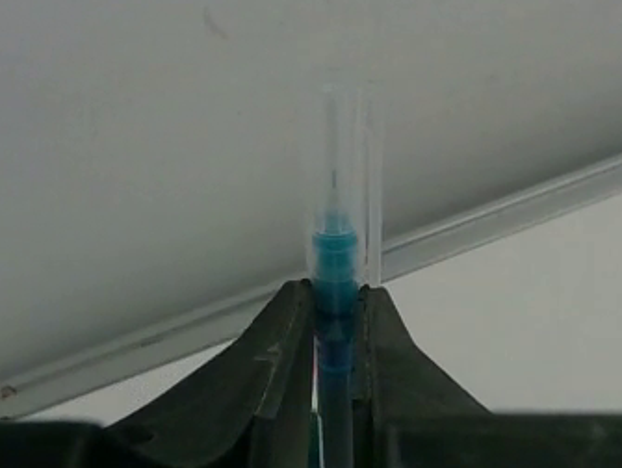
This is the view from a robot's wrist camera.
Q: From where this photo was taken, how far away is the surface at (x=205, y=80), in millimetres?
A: 492 mm.
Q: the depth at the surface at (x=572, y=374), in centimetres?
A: 46.0 cm.
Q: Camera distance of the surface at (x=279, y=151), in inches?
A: 21.3 in.
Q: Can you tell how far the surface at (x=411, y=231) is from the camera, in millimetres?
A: 616 mm.
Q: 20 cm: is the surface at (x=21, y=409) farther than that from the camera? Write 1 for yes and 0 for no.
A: 1
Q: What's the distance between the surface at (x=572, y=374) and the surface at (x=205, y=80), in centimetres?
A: 31.0 cm.
